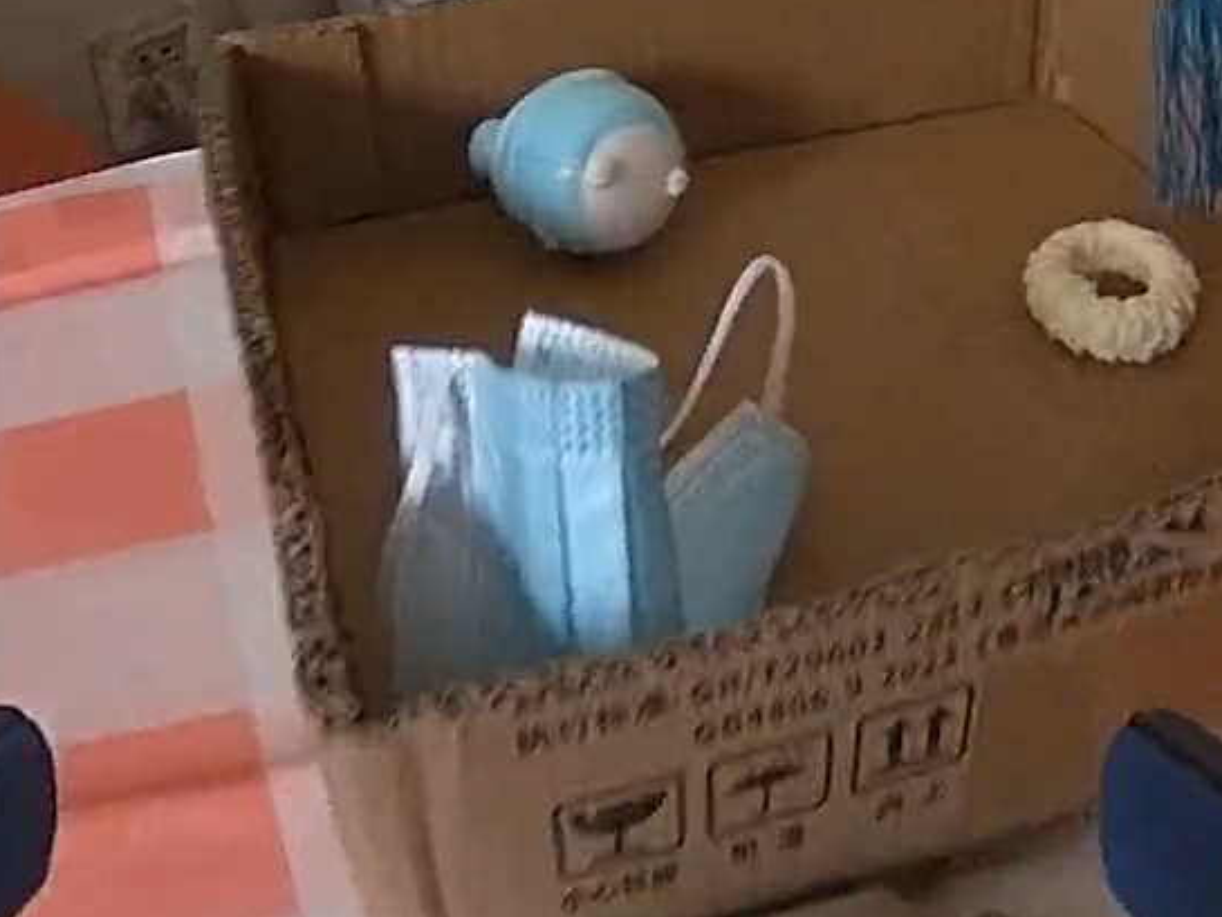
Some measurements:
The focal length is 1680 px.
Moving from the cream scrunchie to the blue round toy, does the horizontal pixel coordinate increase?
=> no
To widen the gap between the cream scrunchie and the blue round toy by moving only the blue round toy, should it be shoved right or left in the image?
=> left
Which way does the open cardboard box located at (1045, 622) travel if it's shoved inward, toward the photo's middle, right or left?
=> left
